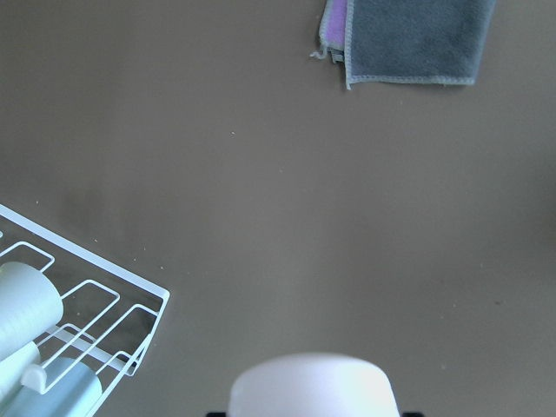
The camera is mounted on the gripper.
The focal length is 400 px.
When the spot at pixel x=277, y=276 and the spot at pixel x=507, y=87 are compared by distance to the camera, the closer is the spot at pixel x=507, y=87.
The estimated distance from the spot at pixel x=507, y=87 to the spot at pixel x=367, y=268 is 8.0 inches.
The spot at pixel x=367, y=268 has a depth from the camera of 16.0 inches.
